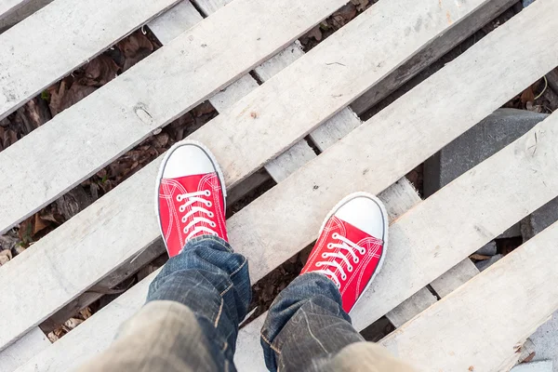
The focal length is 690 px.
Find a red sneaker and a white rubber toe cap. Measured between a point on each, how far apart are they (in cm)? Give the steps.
Red sneaker: at (352, 245), depth ≈ 109.8 cm
White rubber toe cap: at (188, 162), depth ≈ 105.5 cm
Offset across the image ≈ 28.8 cm
Depth offset = 109.8 - 105.5 = 4.3 cm
Distance = sqrt(offset across the image^2 + depth offset^2) = sqrt(28.8^2 + 4.3^2) = 29.1 cm
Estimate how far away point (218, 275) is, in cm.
96.3
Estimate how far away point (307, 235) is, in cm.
104.9
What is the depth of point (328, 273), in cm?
107.5
